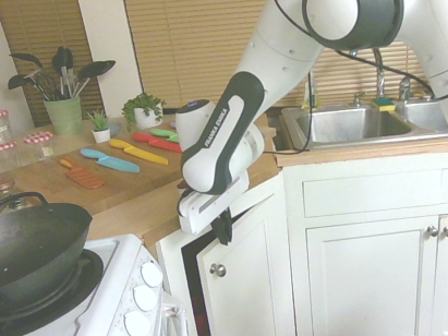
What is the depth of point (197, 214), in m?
0.898
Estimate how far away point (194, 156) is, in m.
0.744
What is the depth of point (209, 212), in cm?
92.7
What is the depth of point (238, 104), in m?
0.672
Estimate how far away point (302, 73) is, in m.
0.676
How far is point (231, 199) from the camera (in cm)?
98.1
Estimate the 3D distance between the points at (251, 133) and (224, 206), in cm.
22.2
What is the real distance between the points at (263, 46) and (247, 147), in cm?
21.9
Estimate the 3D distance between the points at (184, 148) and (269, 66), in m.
0.299
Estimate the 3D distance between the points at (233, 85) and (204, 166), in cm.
15.8
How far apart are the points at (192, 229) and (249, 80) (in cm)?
38.3
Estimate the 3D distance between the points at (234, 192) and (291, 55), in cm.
42.8
